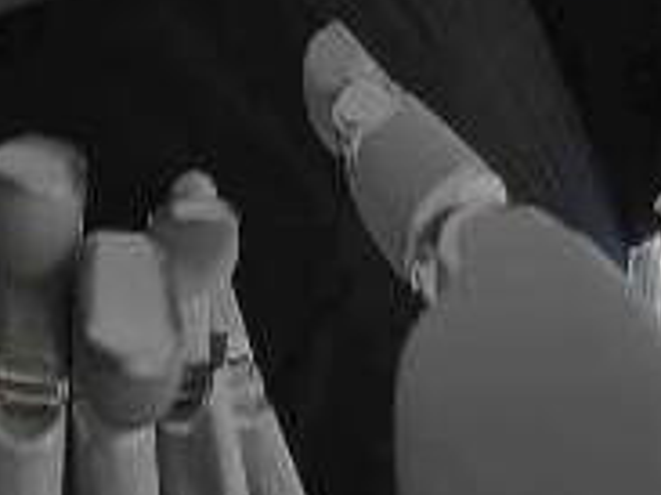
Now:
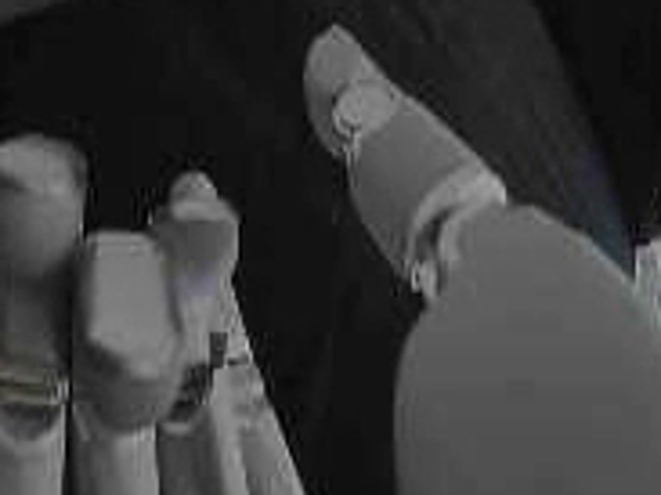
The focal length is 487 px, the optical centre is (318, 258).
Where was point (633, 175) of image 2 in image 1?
[628, 174]
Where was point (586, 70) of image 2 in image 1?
[583, 69]
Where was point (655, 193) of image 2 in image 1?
[650, 193]
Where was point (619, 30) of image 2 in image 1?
[615, 30]
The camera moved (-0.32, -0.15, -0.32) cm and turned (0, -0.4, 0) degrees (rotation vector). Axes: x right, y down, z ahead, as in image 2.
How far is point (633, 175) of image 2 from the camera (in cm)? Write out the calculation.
Same point in image 1: (628, 174)
Lens distortion: too large to triangulate
Depth ~ 234.0 cm
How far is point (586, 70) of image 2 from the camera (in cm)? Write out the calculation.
Same point in image 1: (583, 69)
Lens distortion: too large to triangulate
Depth ~ 228.9 cm
